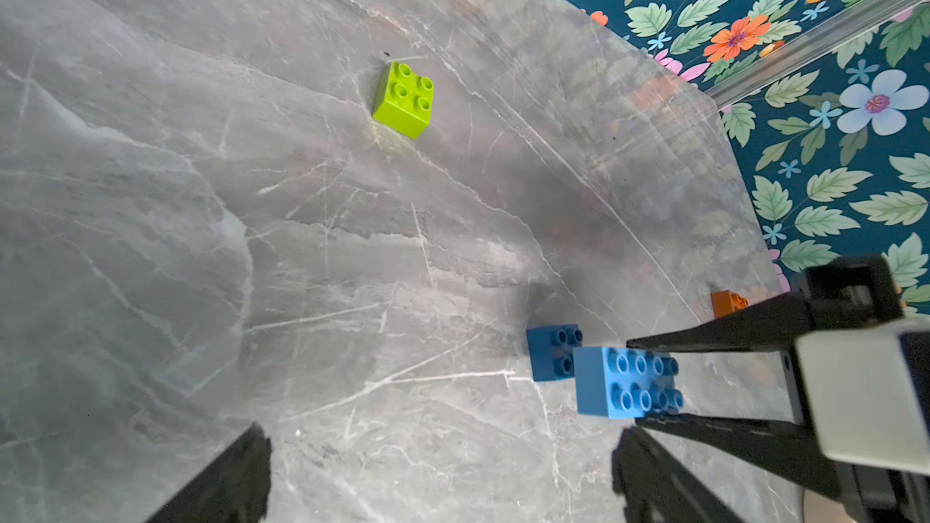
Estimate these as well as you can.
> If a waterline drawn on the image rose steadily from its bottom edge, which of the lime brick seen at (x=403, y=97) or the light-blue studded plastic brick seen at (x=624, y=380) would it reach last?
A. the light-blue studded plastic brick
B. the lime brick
B.
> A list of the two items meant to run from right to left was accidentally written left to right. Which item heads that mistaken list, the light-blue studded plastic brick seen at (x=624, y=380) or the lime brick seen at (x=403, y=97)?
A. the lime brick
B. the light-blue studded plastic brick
A.
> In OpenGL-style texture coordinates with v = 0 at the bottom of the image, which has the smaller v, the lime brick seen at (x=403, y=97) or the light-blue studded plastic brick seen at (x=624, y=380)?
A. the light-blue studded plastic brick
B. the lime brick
A.
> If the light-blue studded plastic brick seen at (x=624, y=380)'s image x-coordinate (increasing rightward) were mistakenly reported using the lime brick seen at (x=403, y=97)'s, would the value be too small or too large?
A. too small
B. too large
A.
